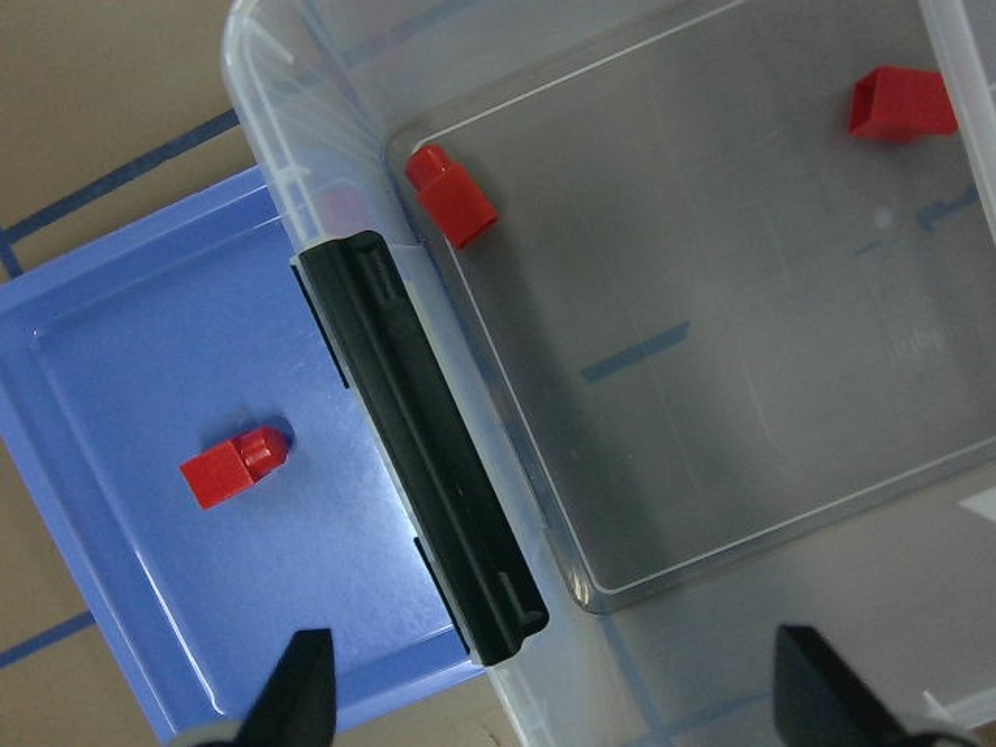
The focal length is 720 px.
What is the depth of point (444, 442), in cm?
28.8
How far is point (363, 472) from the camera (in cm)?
46.2
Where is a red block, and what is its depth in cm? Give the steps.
Location: (900, 105)
Edge pixels: (853, 99), (953, 111)
Span in the image = √((953 - 853)² + (111 - 99)²) = 101 px
Physical span ≈ 5.5 cm
Distance from the camera = focal length × physical span / span in the image = 720 × 5.5 / 101 = 39.2 cm
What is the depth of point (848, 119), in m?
0.430
